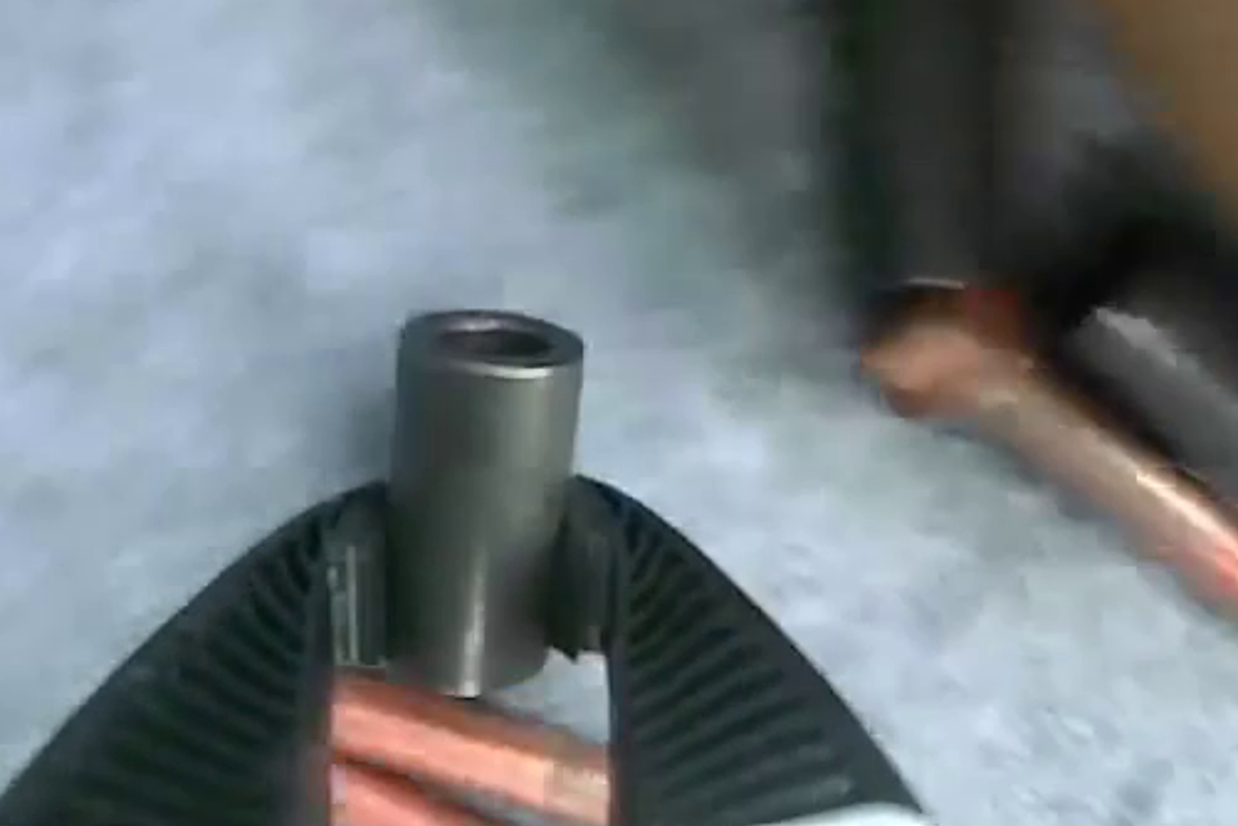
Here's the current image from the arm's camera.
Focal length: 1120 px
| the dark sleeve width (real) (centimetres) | 2 |
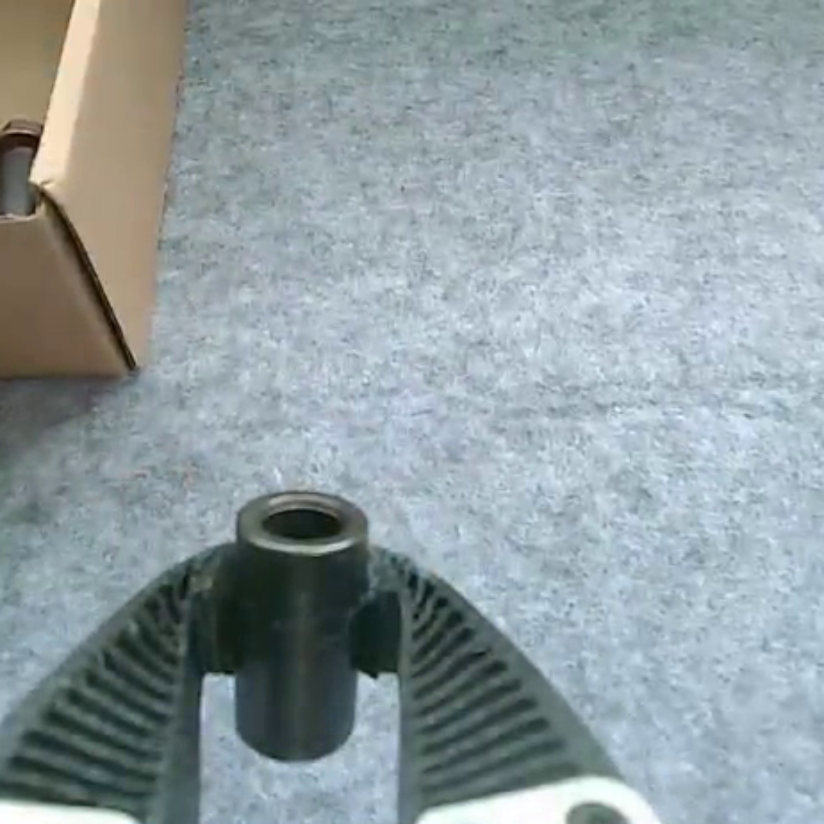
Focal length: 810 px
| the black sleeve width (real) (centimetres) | 2 |
